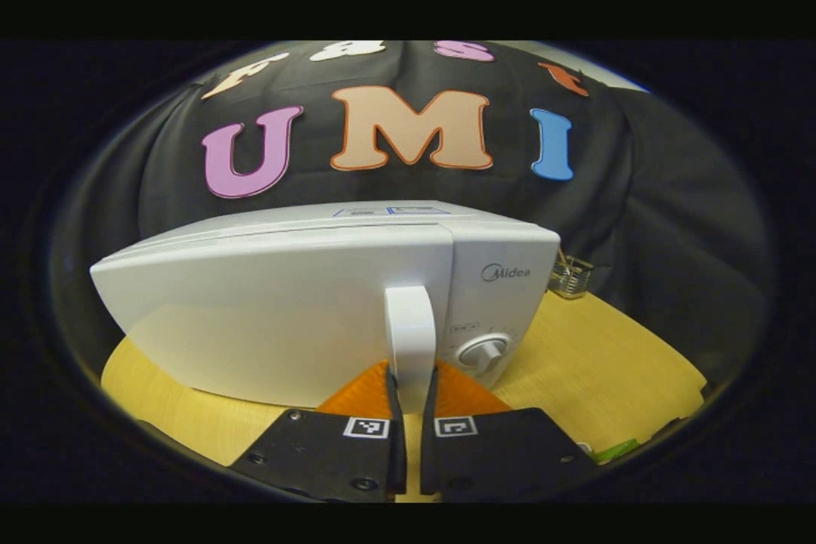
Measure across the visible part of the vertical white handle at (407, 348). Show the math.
True span: about 2.3 cm
Edges: (390, 351), (436, 345)
Apparent span = sqrt((436 - 390)^2 + (351 - 345)^2) = 46 px
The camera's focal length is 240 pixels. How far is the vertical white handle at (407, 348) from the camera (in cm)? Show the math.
Depth = focal length * true span / apparent span = 240 * 2.3 / 46 = 12.0 cm
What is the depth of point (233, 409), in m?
0.186
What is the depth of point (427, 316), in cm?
12.0
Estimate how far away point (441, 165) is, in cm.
48.1
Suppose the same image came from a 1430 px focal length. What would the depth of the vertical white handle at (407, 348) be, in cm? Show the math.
Depth = focal length * true span / apparent span = 1430 * 2.3 / 46 = 71.5 cm
